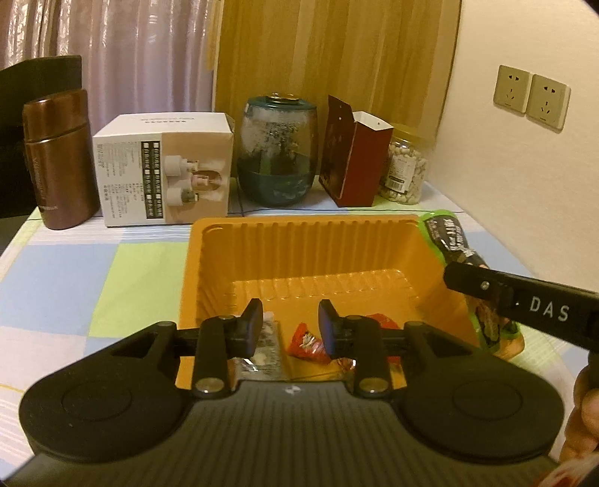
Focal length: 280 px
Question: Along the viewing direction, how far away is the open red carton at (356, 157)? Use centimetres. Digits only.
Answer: 41.5

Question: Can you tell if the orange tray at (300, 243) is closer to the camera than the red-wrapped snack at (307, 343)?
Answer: No

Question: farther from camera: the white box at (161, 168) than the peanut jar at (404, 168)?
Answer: No

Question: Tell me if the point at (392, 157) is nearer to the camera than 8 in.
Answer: No

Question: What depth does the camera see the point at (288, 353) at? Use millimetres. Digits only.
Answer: 226

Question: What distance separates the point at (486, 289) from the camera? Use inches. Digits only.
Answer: 5.1

